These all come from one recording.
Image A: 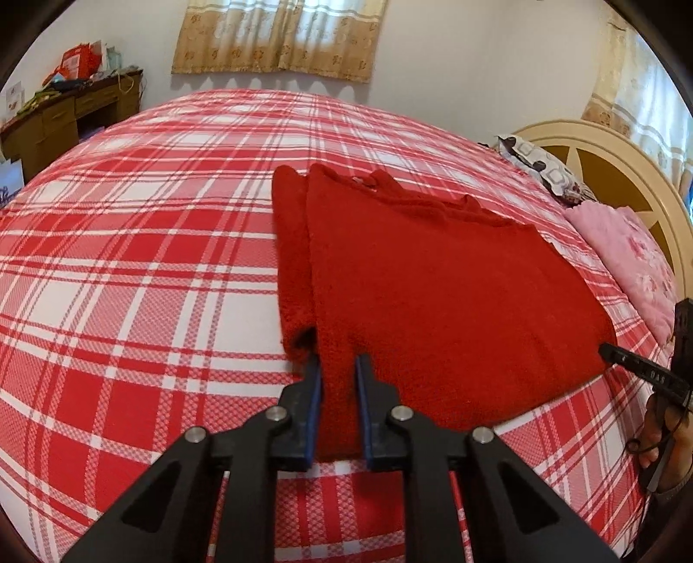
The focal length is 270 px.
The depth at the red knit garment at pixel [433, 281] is 7.0 inches.
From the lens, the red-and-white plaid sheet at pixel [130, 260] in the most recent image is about 6.0 inches away.
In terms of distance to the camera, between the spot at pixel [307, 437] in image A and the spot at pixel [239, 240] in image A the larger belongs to the spot at pixel [239, 240] in image A.
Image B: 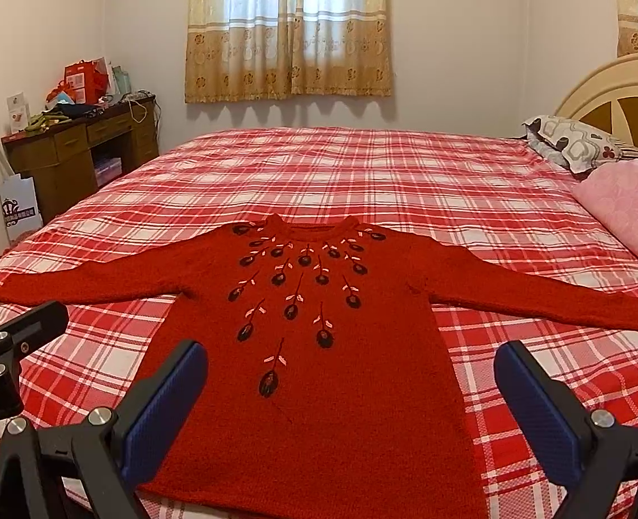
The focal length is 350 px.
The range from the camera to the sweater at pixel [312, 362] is 14.3 inches.
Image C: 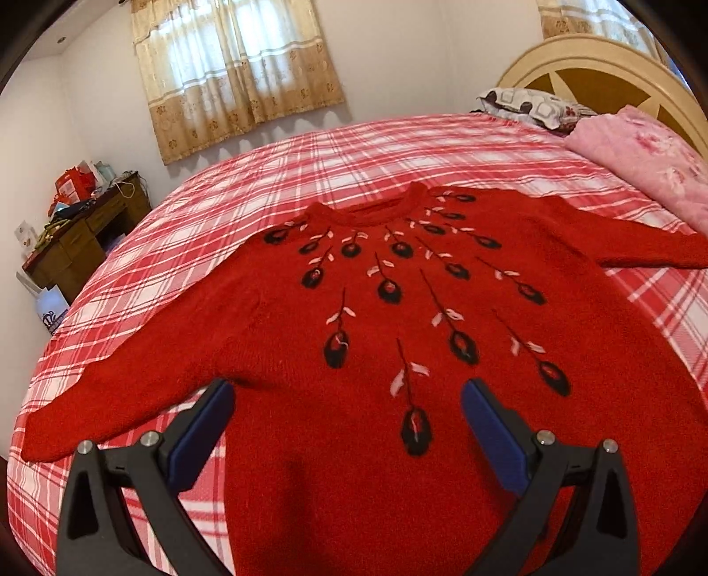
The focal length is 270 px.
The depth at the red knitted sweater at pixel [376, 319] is 8.0 inches.
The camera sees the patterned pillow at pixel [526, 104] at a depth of 27.5 inches.
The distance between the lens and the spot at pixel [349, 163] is 21.3 inches.
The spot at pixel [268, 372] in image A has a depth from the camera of 5.1 inches.
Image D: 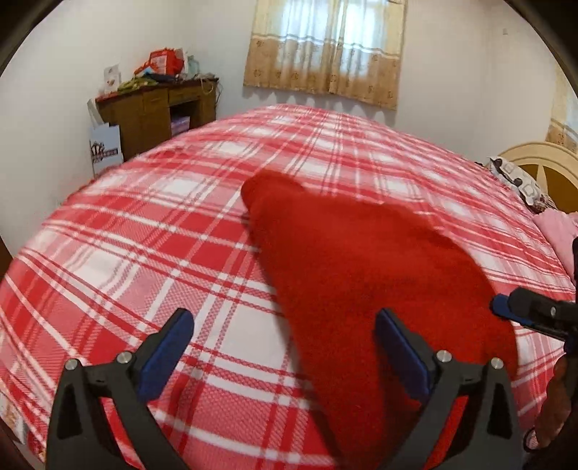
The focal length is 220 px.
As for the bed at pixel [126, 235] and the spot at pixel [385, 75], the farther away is the spot at pixel [385, 75].
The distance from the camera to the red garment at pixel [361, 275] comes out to 5.1 inches.
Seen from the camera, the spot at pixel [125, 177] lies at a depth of 11.7 inches.
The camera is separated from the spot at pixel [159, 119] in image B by 96.8 inches.
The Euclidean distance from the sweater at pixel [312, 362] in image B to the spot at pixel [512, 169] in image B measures 37.6 inches.
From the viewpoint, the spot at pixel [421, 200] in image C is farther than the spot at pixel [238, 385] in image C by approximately 5.9 inches.
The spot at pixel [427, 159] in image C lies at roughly 18.6 inches from the camera.
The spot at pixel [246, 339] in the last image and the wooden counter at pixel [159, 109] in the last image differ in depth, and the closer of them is the spot at pixel [246, 339] in the last image.
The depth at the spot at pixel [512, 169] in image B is 38.0 inches.
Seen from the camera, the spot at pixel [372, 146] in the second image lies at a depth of 48.3 inches.
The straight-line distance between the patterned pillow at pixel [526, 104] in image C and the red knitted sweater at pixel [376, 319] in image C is 47.4 inches.
